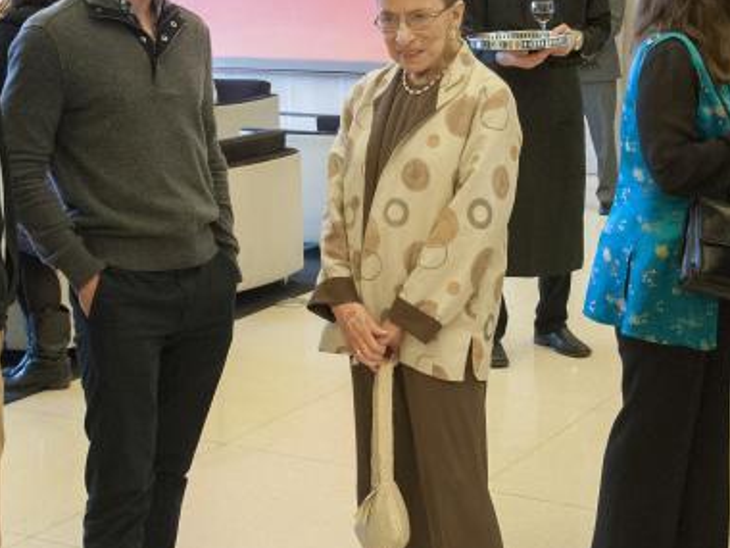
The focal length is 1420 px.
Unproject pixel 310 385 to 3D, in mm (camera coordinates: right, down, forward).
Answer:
(-202, 414, 5287)

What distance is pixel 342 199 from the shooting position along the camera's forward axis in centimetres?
283

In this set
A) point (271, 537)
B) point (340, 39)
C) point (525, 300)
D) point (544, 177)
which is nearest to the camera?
point (271, 537)

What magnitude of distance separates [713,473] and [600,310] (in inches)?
18.2

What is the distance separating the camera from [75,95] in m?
2.65

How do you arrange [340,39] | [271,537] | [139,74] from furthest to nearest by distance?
[340,39] > [271,537] > [139,74]

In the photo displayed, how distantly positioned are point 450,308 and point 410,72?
1.52ft

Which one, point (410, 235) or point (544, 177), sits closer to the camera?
point (410, 235)

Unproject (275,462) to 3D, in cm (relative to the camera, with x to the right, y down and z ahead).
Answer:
(-28, 59, 446)

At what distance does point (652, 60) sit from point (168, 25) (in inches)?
39.9

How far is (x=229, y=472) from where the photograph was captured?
14.4 ft

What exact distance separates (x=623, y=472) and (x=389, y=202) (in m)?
0.94

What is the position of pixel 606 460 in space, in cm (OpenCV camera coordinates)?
(56, 43, 327)

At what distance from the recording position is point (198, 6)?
33.9 ft

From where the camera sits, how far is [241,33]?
10.3 meters

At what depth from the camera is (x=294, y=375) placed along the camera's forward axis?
541 centimetres

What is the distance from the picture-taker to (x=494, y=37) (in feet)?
16.8

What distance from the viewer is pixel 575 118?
5.37 metres

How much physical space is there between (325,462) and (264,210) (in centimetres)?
222

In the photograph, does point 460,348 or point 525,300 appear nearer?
point 460,348

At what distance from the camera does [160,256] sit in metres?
2.73

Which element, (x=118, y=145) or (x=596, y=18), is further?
(x=596, y=18)

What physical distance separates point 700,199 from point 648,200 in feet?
0.40
